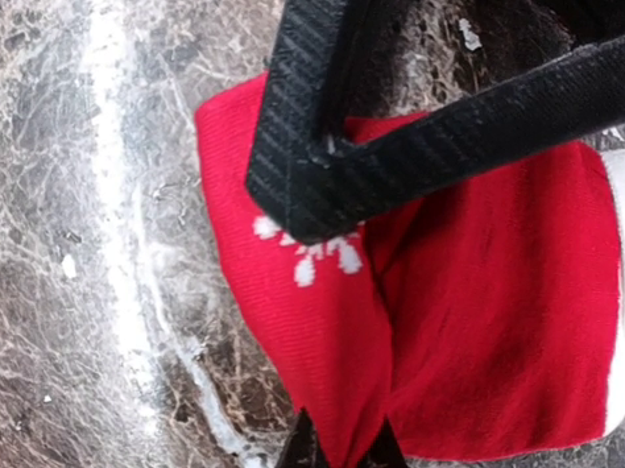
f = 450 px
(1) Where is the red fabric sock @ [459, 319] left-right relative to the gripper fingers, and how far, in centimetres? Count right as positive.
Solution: 2.5
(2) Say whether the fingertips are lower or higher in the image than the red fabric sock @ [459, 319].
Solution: lower
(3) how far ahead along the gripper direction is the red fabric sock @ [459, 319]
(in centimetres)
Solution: 2.0
